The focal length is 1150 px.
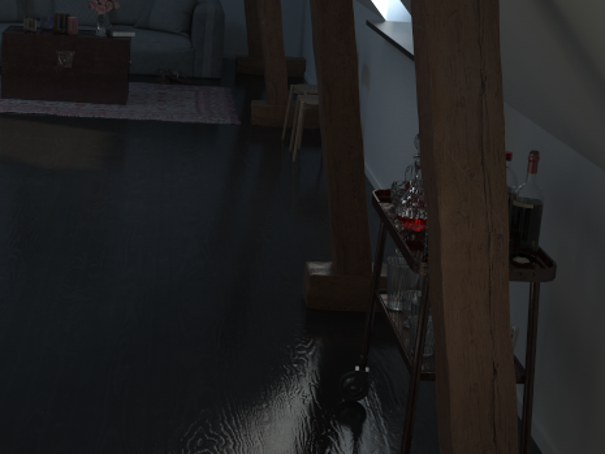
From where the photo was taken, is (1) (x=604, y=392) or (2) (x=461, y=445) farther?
(1) (x=604, y=392)

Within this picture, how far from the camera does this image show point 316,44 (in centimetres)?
444

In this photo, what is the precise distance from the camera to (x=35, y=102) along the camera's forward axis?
833cm

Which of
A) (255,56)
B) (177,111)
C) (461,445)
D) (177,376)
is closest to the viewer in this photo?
(461,445)

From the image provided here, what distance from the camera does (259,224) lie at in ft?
19.1

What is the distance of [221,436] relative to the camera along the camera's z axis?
3.61 metres

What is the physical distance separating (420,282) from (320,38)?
1214 millimetres

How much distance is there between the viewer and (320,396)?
155 inches

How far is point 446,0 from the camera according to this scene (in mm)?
2305

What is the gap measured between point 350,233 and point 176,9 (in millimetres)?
5754

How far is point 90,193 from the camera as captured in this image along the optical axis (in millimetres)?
6113

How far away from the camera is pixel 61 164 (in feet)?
21.8

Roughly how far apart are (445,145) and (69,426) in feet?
5.75

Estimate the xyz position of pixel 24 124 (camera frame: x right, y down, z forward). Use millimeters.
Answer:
(-1853, -682, 7592)

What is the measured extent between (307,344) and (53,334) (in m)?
0.94

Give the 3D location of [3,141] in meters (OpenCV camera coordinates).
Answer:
(-1.86, -0.53, 7.09)

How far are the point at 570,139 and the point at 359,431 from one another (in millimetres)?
1129

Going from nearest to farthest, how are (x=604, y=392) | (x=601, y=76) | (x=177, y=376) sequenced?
(x=601, y=76) < (x=604, y=392) < (x=177, y=376)

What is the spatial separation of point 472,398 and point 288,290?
7.80ft

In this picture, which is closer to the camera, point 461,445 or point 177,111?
point 461,445

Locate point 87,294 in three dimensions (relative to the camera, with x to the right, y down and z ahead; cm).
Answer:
(-87, 27, 467)

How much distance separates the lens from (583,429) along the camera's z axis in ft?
11.1

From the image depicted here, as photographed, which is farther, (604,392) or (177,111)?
(177,111)
